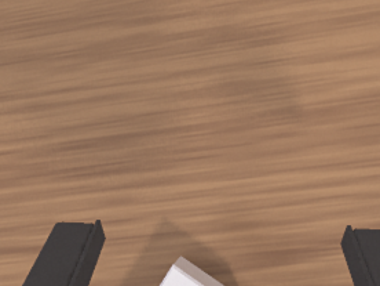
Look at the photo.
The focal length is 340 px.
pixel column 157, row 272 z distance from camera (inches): 6.5
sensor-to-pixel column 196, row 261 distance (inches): 6.4
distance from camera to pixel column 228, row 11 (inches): 6.9
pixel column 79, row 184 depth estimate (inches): 7.0
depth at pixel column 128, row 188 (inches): 6.8
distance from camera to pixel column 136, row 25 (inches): 7.2
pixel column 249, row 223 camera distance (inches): 6.3
